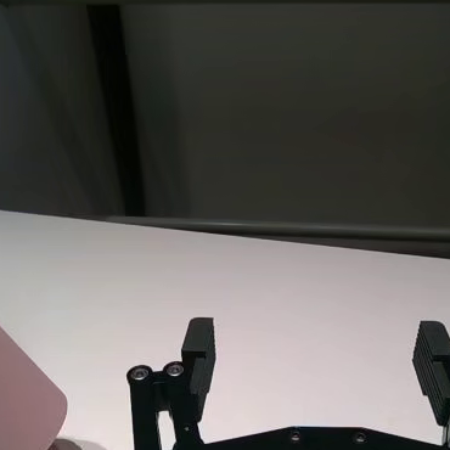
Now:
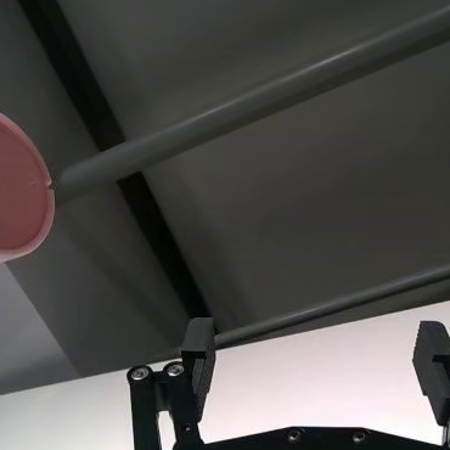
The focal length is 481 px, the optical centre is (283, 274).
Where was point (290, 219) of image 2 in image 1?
[263, 127]
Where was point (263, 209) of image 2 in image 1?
[240, 106]
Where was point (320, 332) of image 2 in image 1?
[284, 245]
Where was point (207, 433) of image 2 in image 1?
[144, 307]
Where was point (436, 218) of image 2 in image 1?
[402, 180]
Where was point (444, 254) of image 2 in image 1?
[395, 218]
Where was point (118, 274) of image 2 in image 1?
[62, 114]
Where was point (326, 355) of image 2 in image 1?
[288, 269]
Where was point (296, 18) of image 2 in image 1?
out of view
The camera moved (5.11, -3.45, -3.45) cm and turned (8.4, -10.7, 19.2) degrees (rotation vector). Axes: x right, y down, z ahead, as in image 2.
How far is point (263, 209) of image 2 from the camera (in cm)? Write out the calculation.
Match in image 1: (240, 106)
Lens distortion: small
With the camera's turn undone = (240, 106) rotated by (-8.4, 10.7, -19.2) degrees = (289, 189)
Parallax in x = 289 - 263 = 26 px
Pixels from centre = 289 - 283 = 6 px
Depth = (focal length × move right - pixels from centre × move ahead) / parallax = (481 × 5.11 - 6 × (-3.45)) / 26 = (2457.91 - (-20.7)) / 26 = 2478.61 / 26 = 95.3 cm
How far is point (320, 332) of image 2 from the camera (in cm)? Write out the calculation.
Match in image 1: (284, 245)
Lens distortion: small
With the camera's turn undone = (284, 245) rotated by (-8.4, 10.7, -19.2) degrees = (375, 301)
Parallax in x = 375 - 320 = 55 px
Pixels from centre = 375 - 283 = 92 px
Depth = (focal length × move right - pixels from centre × move ahead) / parallax = (481 × 5.11 - 92 × (-3.45)) / 55 = (2457.91 - (-317.4)) / 55 = 2775.31 / 55 = 50.5 cm
